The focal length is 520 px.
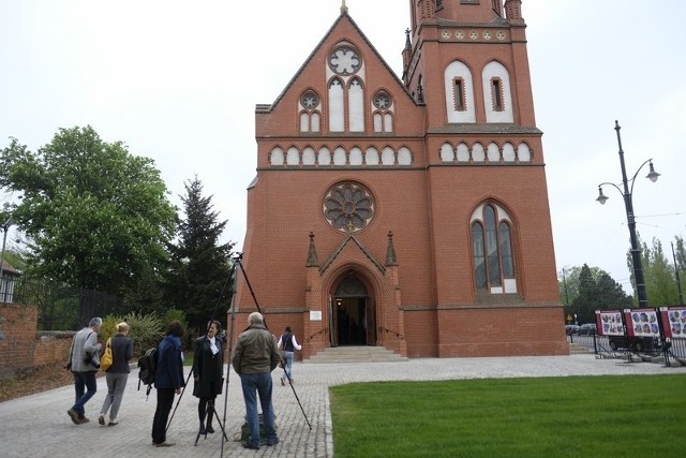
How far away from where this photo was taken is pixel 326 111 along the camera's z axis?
2605cm

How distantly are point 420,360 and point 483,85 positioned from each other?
46.7ft

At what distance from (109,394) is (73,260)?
23528mm

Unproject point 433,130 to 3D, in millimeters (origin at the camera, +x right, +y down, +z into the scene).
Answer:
(4400, -4791, 25500)

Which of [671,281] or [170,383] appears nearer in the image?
[170,383]

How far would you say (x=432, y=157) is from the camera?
83.1 feet

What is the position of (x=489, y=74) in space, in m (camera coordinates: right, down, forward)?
(7.52, -7.94, 26.98)

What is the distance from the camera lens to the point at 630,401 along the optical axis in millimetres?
9297

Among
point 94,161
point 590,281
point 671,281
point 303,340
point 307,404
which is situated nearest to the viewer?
point 307,404

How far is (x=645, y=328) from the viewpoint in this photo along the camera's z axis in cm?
1814

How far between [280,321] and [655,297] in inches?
1501

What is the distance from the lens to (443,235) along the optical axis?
24453mm

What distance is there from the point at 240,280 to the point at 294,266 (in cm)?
256

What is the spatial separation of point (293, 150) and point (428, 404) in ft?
58.6

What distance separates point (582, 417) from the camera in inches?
316

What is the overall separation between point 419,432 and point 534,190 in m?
20.3

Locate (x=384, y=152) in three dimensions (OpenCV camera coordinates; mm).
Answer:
(2042, -3765, 25969)

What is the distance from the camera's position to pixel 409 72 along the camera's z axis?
31.3 m

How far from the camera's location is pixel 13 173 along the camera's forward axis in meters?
30.9

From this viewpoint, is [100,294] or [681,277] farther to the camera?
[681,277]

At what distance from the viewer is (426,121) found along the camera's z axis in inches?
1035

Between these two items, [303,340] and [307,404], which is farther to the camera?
[303,340]

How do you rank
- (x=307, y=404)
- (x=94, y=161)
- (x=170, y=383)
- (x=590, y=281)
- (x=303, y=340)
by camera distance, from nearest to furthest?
(x=170, y=383) → (x=307, y=404) → (x=303, y=340) → (x=94, y=161) → (x=590, y=281)
